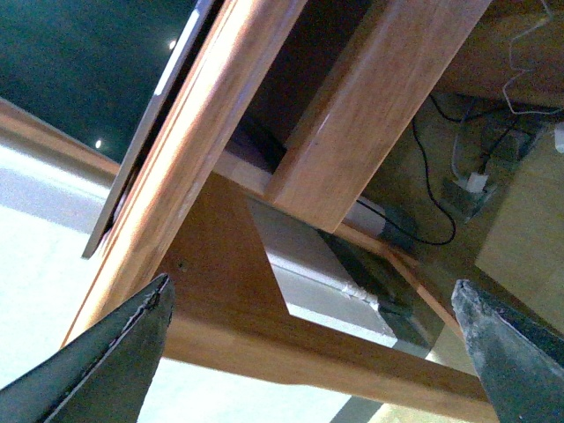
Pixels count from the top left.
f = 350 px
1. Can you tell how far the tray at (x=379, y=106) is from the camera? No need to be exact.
Approximately 18 centimetres.
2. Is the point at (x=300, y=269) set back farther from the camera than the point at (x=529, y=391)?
Yep
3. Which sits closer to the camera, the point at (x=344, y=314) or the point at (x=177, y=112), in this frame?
Pretty sure it's the point at (x=177, y=112).
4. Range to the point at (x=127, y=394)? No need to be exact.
8 centimetres, roughly.
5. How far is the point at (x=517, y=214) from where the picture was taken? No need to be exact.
74 centimetres.
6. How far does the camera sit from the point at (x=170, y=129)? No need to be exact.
Depth: 16 centimetres.
